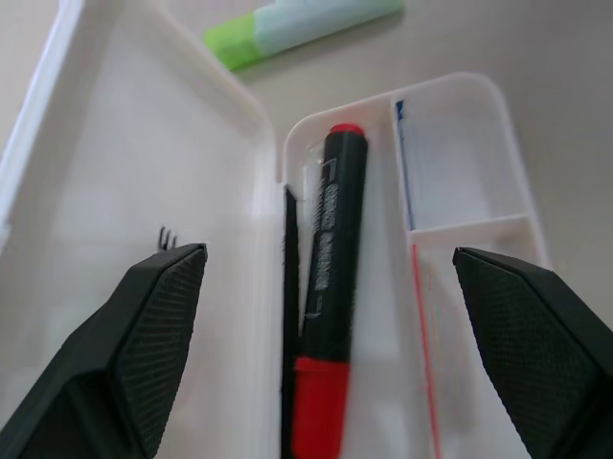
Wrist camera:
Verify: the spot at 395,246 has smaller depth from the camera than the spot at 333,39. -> Yes
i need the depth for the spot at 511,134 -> Looks like 14.2 centimetres.
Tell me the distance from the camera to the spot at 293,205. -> It's roughly 17.2 centimetres from the lens.
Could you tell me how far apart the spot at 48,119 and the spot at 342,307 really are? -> Somewhere around 10.8 centimetres.
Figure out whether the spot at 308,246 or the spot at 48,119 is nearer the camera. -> It's the spot at 48,119.
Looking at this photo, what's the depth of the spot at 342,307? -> Its depth is about 14.3 centimetres.
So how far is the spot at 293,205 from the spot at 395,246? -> Around 5.1 centimetres.
